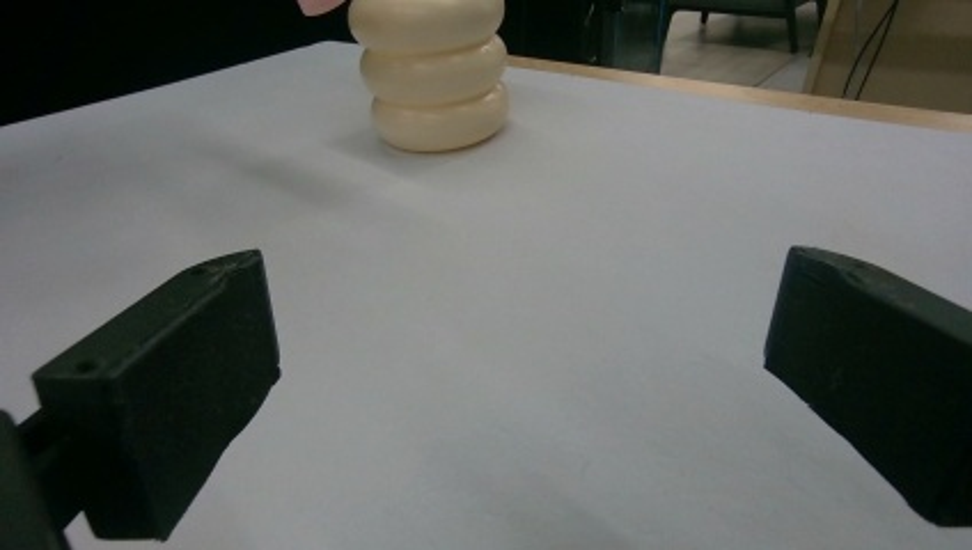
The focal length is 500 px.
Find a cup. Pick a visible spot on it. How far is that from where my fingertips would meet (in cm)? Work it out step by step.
Where the fingertips would meet: pixel (524, 303), depth ~ 11.2 cm
Cup: pixel (439, 76), depth ~ 31.4 cm
Forward = object depth - fingertip depth = 31.4 - 11.2 = 20.2 cm
Right of the fingertips ~ -3.8 cm
Down from the fingertips ~ -13.1 cm
Straight-line distance = sqrt(forward**2 + right**2 + down**2) = sqrt(20.2**2 + (-3.8)**2 + (-13.1)**2) = 24.4 cm
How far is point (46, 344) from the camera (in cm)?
21.8
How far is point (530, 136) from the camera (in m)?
0.360
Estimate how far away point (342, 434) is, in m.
0.167
